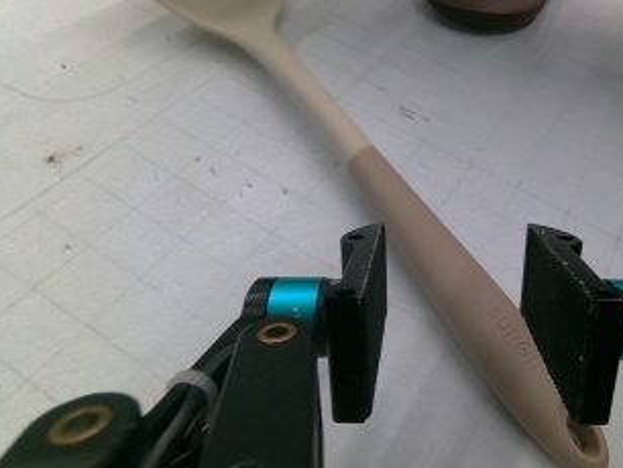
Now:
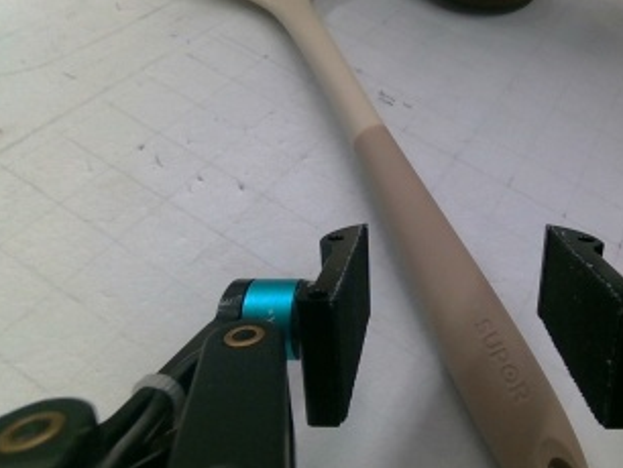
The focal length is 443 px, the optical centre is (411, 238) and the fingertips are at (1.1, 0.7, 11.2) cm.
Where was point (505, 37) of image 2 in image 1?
[510, 55]
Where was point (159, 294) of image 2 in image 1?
[223, 283]
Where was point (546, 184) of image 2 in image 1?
[551, 185]
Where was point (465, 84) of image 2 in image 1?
[476, 98]
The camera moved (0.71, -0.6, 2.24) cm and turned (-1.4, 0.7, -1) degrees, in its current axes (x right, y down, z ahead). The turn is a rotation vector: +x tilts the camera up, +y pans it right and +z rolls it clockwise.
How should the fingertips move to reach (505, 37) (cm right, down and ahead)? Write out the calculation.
Match in image 1: (510, 55)
Lens distortion: small
Without the rotation = (510, 55) rotated by (1.4, -0.7, 1) degrees = (509, 44)
Parallax in y = 44 - 37 = 7 px, too small to triangulate
Estimated depth ≈ 23.6 cm
Right of the camera = (x - centre x) * depth / focal length = (505 - 411) * 23.6 / 443 = 5.0 cm
Down from the camera = (y - centre y) * depth / focal length = (37 - 238) * 23.6 / 443 = -10.7 cm
Offset = (right, down, depth) - fingertips = (5.0, -10.7, 23.6) - (1.1, 0.7, 11.2) = (3.9, -11.4, 12.4) cm
Between the fingers? no
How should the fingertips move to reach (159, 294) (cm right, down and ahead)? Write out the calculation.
Match in image 1: (223, 283)
Lens distortion: small
Without the rotation = (223, 283) rotated by (1.4, -0.7, 1) degrees = (216, 269)
Parallax in x = 216 - 159 = 57 px
Pixels from centre = 216 - 411 = -195 px
Depth = (focal length * move right - pixels from centre * move ahead) / parallax = (443 * 0.71 - (-195) * 2.24) / 57 = (314.53 - (-436.8)) / 57 = 751.33 / 57 = 13.2 cm
Right of the camera = (x - centre x) * depth / focal length = (159 - 411) * 13.2 / 443 = -7.5 cm
Down from the camera = (y - centre y) * depth / focal length = (294 - 238) * 13.2 / 443 = 1.7 cm
Offset = (right, down, depth) - fingertips = (-7.5, 1.7, 13.2) - (1.1, 0.7, 11.2) = (-8.6, 1.0, 2.0) cm
Between the fingers? no
